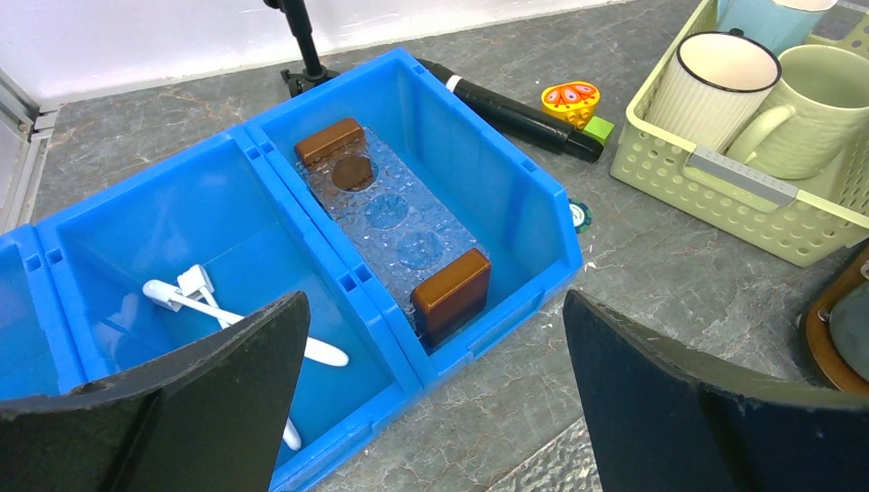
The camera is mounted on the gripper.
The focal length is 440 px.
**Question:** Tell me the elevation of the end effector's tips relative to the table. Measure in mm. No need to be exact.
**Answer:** 216 mm

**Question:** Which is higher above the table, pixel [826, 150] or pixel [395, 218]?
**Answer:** pixel [395, 218]

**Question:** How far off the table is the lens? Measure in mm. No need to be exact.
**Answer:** 353 mm

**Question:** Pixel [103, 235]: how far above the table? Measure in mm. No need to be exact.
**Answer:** 87 mm

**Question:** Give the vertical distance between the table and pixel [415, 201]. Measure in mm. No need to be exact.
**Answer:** 71 mm

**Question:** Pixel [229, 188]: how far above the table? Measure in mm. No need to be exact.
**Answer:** 72 mm

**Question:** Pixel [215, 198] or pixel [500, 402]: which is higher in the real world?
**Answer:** pixel [215, 198]

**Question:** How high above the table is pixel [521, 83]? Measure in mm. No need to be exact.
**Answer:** 0 mm

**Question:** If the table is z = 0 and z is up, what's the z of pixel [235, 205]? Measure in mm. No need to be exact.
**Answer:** 52 mm

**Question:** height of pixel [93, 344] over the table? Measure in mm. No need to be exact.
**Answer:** 113 mm

